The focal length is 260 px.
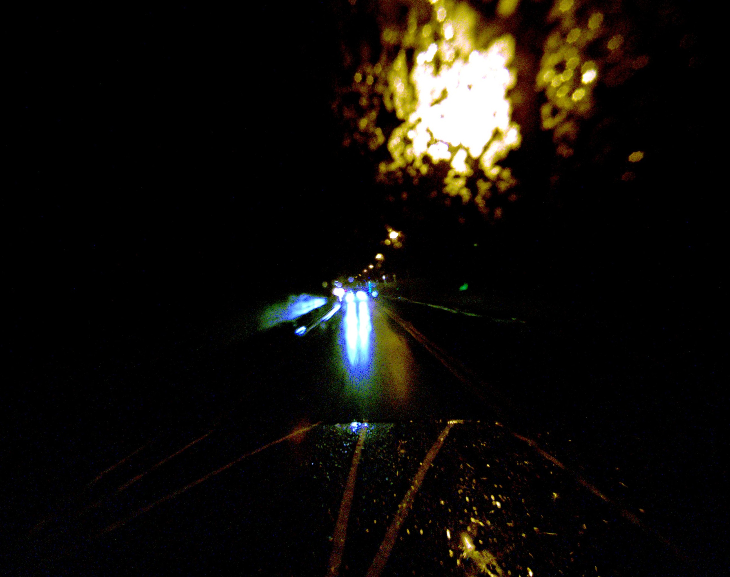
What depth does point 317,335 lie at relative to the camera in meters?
9.59

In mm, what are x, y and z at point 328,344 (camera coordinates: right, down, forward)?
(-1169, 1635, 7928)

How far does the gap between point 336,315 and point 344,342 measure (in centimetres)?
857

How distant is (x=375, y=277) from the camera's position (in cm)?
6760

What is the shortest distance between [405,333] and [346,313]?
325 inches

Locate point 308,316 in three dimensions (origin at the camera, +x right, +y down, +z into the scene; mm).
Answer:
(-3325, 1437, 14787)

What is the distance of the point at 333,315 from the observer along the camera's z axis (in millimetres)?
16490

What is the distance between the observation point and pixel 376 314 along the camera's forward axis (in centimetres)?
1611

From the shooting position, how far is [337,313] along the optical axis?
58.3 feet

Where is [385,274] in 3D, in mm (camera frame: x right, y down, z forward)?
(3956, -3408, 52316)

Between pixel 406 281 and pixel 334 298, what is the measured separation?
10.5 meters

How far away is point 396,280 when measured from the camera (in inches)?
1756

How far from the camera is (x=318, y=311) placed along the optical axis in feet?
58.9

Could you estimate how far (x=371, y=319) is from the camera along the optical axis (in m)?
13.6

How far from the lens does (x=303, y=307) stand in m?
14.8
